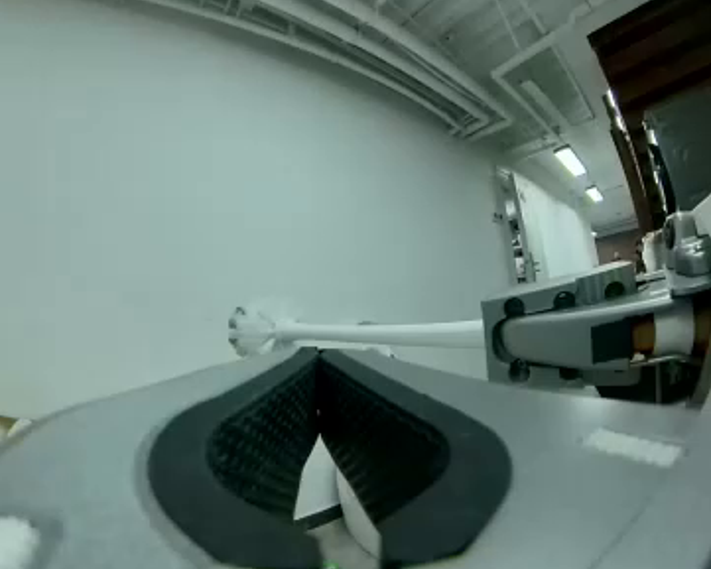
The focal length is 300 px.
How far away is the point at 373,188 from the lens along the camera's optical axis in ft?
5.550

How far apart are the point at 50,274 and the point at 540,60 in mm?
3220

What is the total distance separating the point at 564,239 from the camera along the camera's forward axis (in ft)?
13.100

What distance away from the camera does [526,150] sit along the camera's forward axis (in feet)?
9.621

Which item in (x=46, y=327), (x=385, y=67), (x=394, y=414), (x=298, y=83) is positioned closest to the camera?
(x=394, y=414)

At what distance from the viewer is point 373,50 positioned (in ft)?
4.433

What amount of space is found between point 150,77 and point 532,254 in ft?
11.374

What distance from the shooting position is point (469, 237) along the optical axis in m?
2.359

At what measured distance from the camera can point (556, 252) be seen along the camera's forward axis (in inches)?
143.15

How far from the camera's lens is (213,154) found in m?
1.095

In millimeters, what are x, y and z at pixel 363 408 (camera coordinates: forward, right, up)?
(94, 3, -39)

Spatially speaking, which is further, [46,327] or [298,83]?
[298,83]

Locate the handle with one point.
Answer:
[367, 337]

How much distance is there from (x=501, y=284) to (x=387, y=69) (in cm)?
206.2

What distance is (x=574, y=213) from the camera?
4.624 metres

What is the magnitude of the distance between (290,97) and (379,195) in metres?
0.774

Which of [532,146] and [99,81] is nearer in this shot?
[99,81]

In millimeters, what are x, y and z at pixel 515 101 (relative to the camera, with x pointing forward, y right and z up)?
(2184, 1484, 1523)
